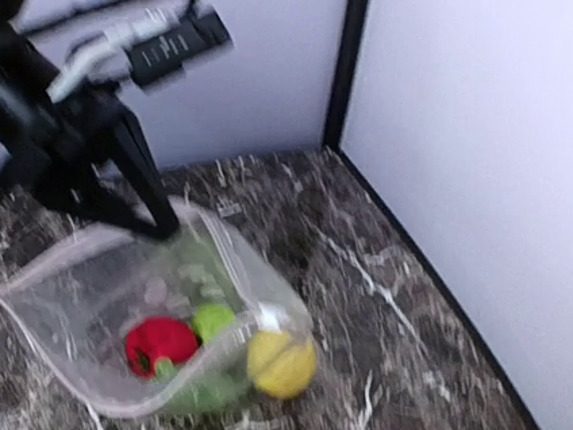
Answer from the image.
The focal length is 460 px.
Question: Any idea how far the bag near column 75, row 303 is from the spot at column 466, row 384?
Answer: Roughly 479 millimetres.

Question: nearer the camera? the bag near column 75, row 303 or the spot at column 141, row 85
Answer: The spot at column 141, row 85.

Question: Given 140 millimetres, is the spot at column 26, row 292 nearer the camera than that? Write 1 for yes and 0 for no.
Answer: 0

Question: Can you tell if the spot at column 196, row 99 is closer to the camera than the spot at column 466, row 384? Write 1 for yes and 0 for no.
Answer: 0

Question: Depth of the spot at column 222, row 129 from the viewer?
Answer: Roughly 833 millimetres.

